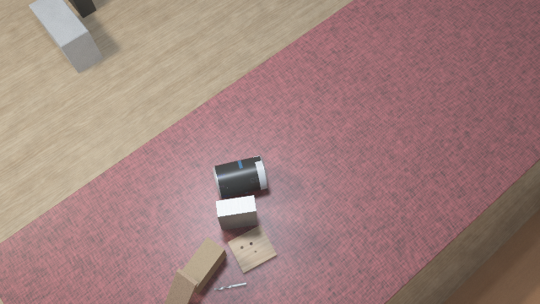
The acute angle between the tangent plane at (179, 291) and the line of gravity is 34°.
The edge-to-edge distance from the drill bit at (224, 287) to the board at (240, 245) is 0.7 in.
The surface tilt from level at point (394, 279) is 0°.
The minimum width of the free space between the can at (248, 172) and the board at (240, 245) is 2.9 in.
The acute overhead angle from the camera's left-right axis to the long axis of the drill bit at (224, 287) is 11°.
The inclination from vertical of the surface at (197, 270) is 90°.
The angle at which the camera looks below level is 68°.
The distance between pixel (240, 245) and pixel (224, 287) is 3.6 in.
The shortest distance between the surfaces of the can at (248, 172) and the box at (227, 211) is 1.1 in.
